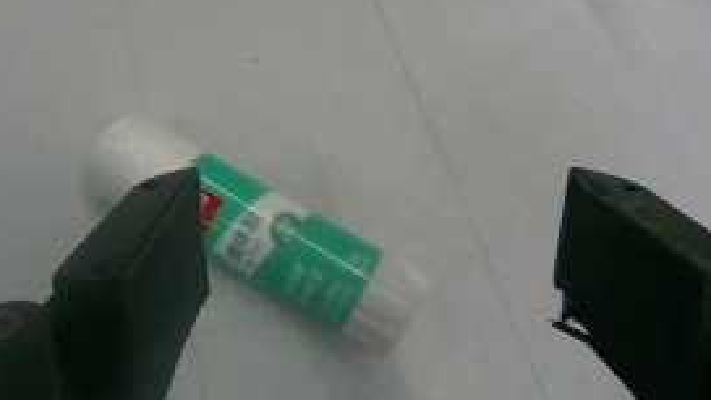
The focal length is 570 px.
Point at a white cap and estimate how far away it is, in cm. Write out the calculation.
Location: (142, 152)
Opposite edges: (88, 174), (170, 133)
Span in the image = √((170 − 88)² + (174 − 133)²) = 92 px
Actual span ≈ 2.4 cm
Depth = focal length × actual span ÷ span in the image = 570 × 2.4 ÷ 92 = 14.9 cm
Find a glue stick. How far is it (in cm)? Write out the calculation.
Location: (275, 244)
Opposite edges: (98, 144), (411, 318)
Span in the image = √((411 − 98)² + (318 − 144)²) = 358 px
Actual span ≈ 9.4 cm
Depth = focal length × actual span ÷ span in the image = 570 × 9.4 ÷ 358 = 15.0 cm
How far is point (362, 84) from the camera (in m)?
0.199
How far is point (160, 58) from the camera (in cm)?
19.4
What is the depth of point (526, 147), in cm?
19.7
